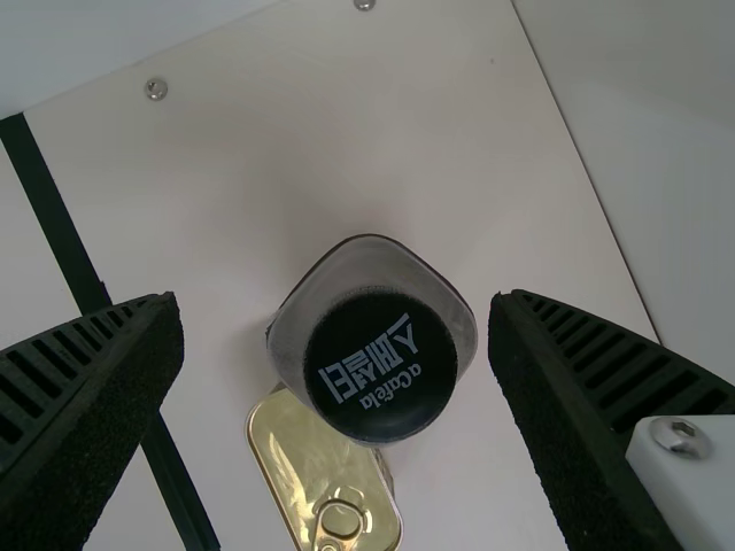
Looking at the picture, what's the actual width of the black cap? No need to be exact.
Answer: 37 mm or so.
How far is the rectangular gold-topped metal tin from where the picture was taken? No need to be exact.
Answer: 227 mm or so.
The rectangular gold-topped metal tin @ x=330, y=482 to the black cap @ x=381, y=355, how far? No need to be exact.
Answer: About 145 mm apart.
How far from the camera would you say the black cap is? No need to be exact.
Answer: I'd estimate 112 mm.
